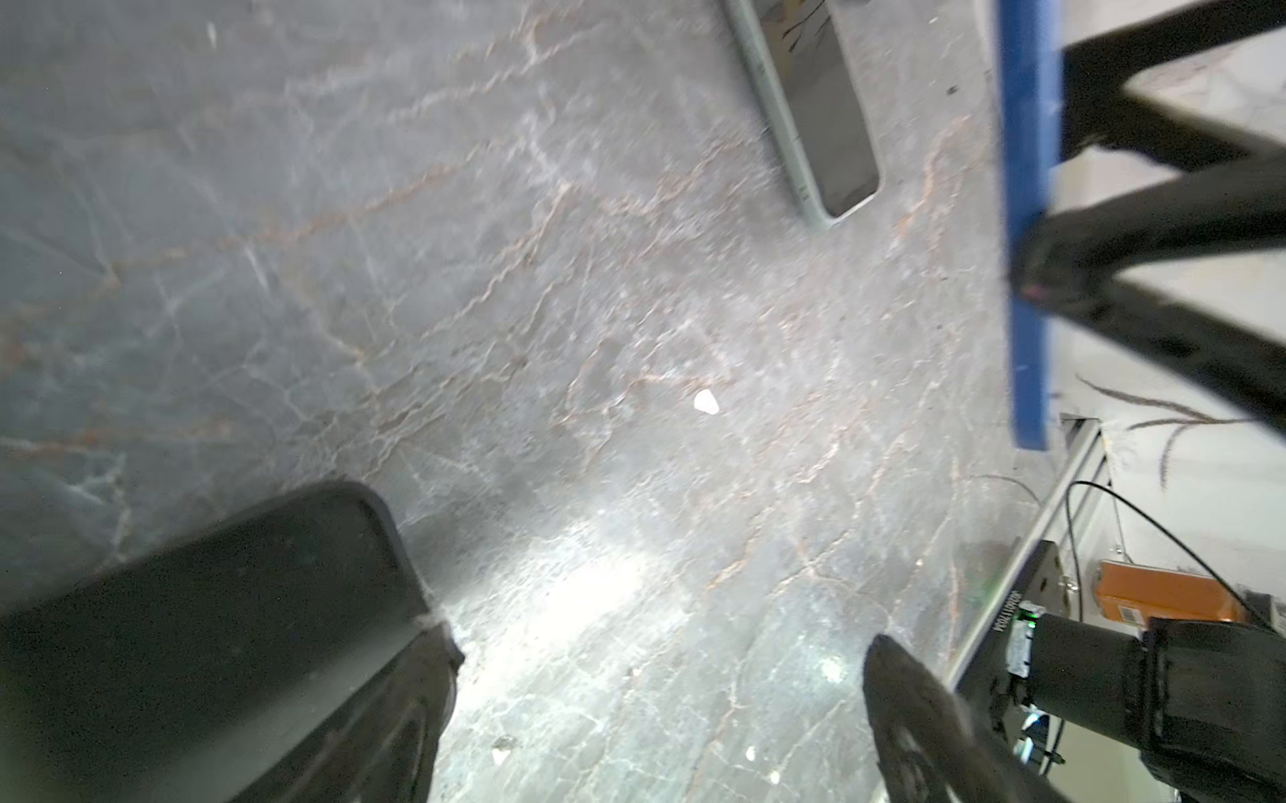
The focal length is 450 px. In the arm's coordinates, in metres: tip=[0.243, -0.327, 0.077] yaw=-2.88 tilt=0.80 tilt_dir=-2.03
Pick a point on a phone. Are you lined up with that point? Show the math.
Phone: at (783, 31)
Where the gripper would land, going straight down: (537, 577)
Gap right in the picture: about 0.116 m
Gap up in the picture: about 0.235 m
Picture right, in the arm's axes = (cos(yaw), sin(yaw)) = (cos(-2.88), sin(-2.88)) = (-0.966, -0.259)
Picture up, in the arm's axes = (-sin(yaw), cos(yaw)) = (0.259, -0.966)
Move = gap right * picture right + gap up * picture up = 0.116 * (-0.966, -0.259) + 0.235 * (0.259, -0.966) = (-0.051, -0.257) m
New position = tip + move = (0.243, -0.327) + (-0.051, -0.257) = (0.192, -0.584) m
Length of the move = sqrt((-0.051)^2 + (-0.257)^2) = 0.262 m
Lined up (within 0.02 m)? 0.262 >= 0.02, so no
